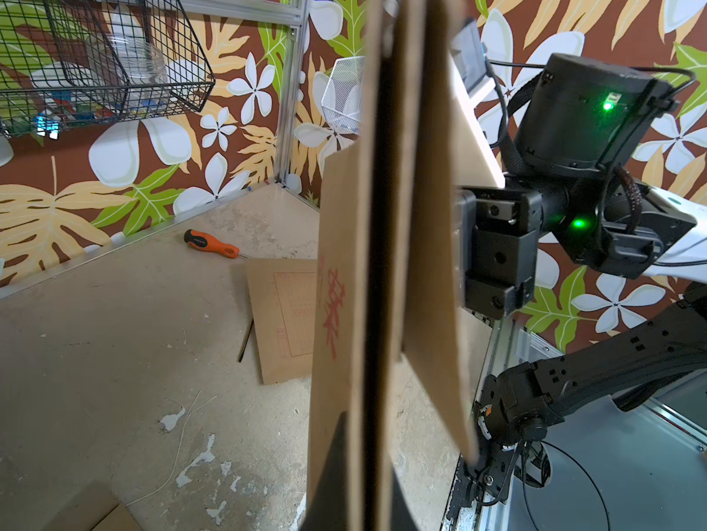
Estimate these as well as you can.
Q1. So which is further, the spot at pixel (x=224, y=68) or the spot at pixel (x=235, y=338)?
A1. The spot at pixel (x=224, y=68)

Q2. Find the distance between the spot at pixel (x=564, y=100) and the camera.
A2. 7 inches

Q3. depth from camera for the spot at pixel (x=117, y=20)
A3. 17 inches

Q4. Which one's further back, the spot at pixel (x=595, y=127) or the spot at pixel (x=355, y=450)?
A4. The spot at pixel (x=595, y=127)

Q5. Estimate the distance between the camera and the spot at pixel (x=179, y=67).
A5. 21 inches

